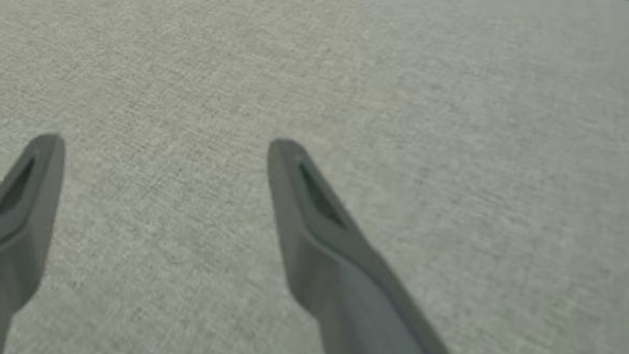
How far away from the viewer does the spot at (329,257) sit? [centimeters]
8.4 cm
What's the z-distance of the spot at (262,340) from the camera? [centimeters]
13.7 cm
What's the depth to the spot at (307,13)? [centimeters]
25.5 cm
What's the depth of the spot at (565,169) in this frame? [centimeters]
19.2 cm
What's the distance from my viewpoint to the spot at (384,13)? [centimeters]
26.1 cm
Tell me the distance from the camera to the spot at (328,258). [centimeters]
8.5 cm
Is the spot at (303,264) at less than 5.8 cm from the camera?
no
